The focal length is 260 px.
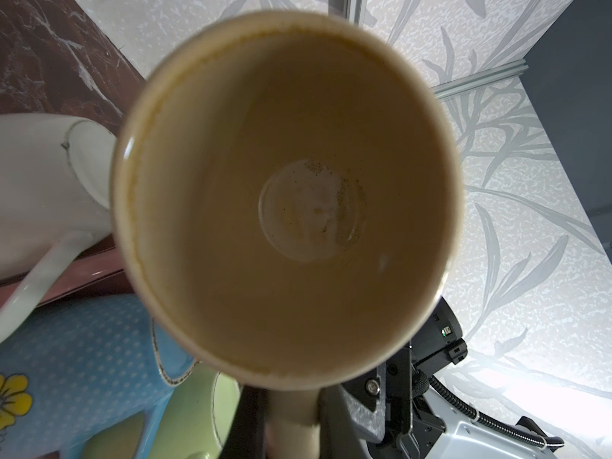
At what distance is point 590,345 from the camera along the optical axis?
2.144 ft

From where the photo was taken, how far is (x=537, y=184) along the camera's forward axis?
28.79 inches

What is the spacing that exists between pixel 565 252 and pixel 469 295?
0.28 m

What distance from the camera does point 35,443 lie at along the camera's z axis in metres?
0.13

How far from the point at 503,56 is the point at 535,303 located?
0.65 meters

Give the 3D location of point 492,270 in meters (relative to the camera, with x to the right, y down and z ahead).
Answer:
(0.503, 0.104, 0.703)

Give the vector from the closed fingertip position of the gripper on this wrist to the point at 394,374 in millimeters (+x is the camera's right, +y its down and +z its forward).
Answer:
(60, 39, 77)

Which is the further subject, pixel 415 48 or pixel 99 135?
pixel 415 48

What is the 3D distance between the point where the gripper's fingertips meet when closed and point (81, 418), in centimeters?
13.0

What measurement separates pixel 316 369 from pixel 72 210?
0.14 metres

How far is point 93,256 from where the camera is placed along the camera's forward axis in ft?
0.51

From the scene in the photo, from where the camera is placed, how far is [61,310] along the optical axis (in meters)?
0.15

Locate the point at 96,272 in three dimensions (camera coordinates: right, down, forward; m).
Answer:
(-0.128, 0.025, 0.155)

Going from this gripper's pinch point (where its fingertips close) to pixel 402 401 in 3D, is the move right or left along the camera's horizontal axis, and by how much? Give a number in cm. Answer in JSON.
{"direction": "right", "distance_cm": 6.2}

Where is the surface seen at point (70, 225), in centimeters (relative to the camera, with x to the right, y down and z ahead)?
(-11.8, -0.2, 12.7)

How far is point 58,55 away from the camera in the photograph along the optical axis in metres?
0.27

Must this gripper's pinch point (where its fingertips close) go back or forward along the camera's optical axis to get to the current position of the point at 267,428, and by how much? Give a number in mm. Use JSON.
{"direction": "back", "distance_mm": 30}

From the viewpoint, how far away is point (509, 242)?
0.71 meters

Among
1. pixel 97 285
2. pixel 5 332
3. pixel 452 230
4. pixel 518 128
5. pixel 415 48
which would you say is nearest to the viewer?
pixel 452 230

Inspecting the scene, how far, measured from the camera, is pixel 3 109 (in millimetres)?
199

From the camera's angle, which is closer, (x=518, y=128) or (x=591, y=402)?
(x=591, y=402)

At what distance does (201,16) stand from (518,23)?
74.1 cm

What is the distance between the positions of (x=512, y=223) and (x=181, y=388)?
0.86 meters

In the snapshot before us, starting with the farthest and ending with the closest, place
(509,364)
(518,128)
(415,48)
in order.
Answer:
(518,128), (509,364), (415,48)

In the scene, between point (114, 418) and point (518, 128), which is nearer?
point (114, 418)

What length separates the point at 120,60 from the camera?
379 mm

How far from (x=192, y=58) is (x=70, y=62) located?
1.169 feet
